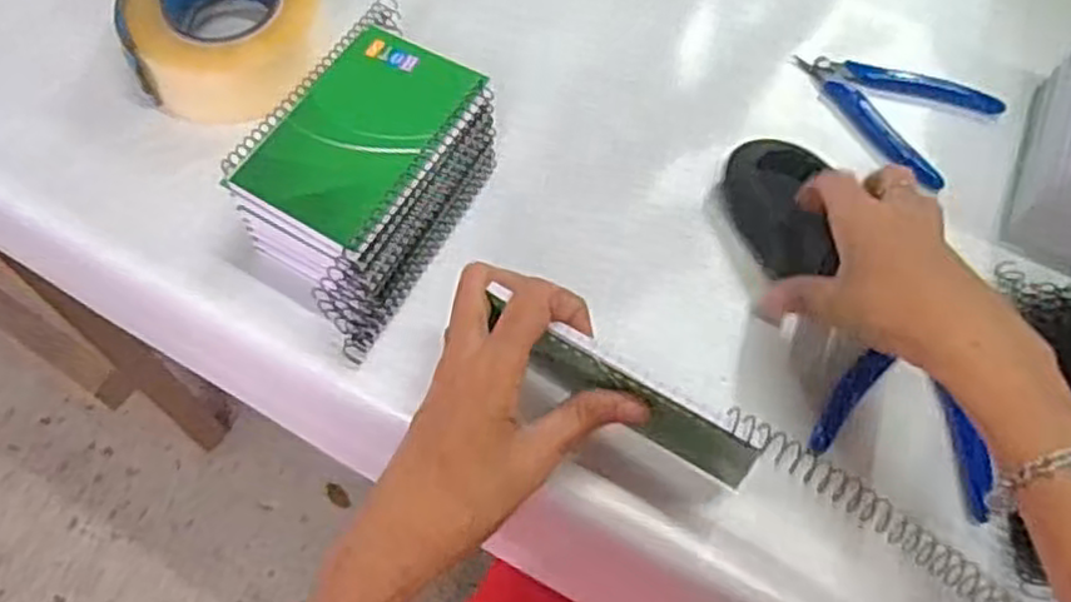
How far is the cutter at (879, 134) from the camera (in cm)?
55.3
